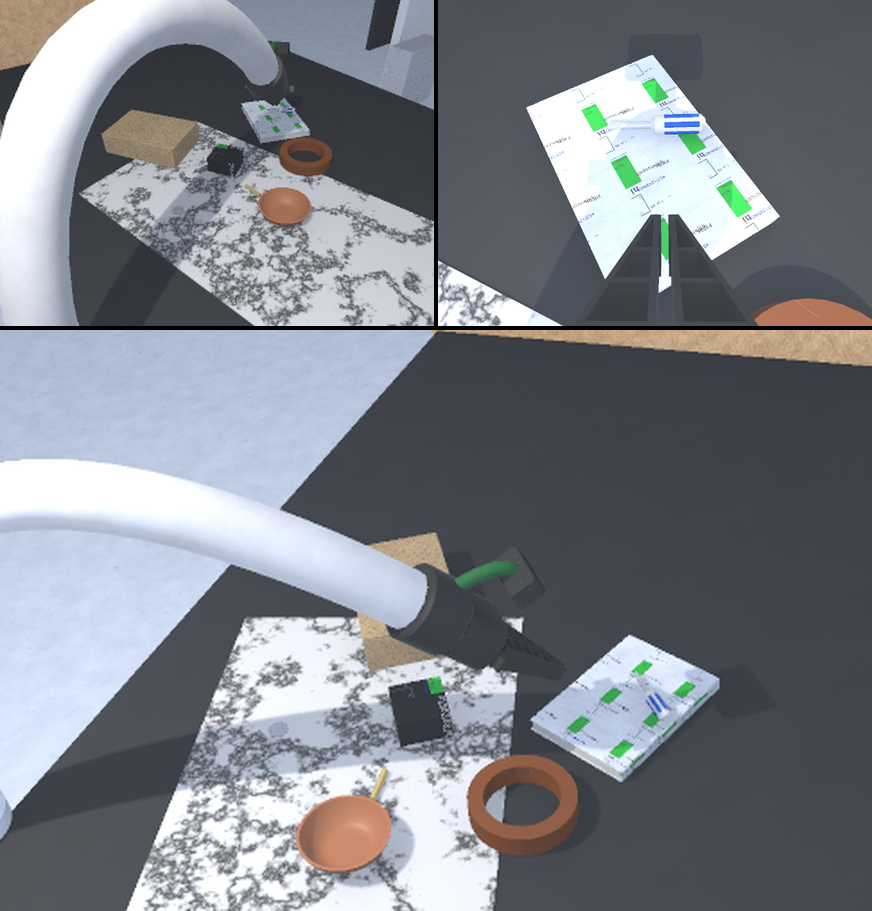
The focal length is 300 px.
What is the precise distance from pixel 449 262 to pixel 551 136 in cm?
11.1

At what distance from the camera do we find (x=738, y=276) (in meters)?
0.20

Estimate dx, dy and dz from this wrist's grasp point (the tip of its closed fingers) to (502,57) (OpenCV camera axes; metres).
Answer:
(-0.152, -0.129, 0.175)

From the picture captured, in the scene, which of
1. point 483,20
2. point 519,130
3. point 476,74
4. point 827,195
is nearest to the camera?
point 827,195

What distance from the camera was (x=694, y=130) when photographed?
0.726 feet

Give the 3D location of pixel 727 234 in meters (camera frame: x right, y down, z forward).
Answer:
(0.047, 0.047, 0.195)

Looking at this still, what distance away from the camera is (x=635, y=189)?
0.691 ft

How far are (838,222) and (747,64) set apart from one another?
0.16 metres

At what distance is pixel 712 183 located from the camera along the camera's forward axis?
212 mm

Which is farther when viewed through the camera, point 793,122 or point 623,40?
point 623,40

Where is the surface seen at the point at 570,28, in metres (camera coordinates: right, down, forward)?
(-0.087, -0.139, 0.310)

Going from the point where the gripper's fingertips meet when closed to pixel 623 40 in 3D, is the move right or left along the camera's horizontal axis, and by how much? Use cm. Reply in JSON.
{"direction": "left", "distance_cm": 3.5}

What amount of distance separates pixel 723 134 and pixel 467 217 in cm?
20.5

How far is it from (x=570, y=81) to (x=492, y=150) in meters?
0.09

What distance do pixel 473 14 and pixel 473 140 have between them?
16.3cm

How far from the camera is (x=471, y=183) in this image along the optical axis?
230 millimetres

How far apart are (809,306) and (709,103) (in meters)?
0.17

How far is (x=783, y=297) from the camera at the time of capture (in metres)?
0.19

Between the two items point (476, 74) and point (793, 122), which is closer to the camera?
point (793, 122)

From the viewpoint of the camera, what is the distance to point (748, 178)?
0.699 feet

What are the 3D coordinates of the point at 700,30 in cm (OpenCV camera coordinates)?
(4.7, -13.4, 30.5)

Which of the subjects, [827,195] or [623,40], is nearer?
[827,195]

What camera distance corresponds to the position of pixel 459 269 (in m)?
0.20

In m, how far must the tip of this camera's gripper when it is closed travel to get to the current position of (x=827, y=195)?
0.16

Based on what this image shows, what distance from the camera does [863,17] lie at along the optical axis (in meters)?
0.31

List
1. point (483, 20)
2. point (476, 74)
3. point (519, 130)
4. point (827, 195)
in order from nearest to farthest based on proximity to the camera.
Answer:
point (827, 195) → point (519, 130) → point (476, 74) → point (483, 20)
